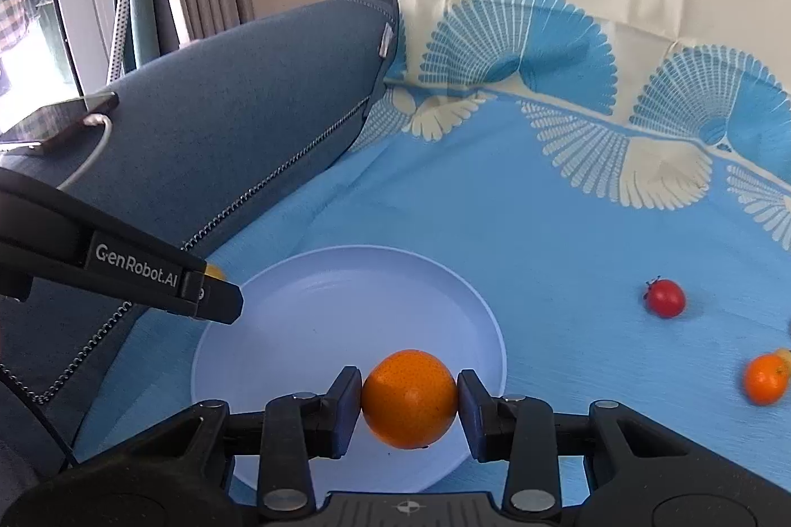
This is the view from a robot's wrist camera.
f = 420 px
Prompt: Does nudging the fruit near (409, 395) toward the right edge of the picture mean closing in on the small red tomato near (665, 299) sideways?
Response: yes

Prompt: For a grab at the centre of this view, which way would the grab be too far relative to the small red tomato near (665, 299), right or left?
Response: left

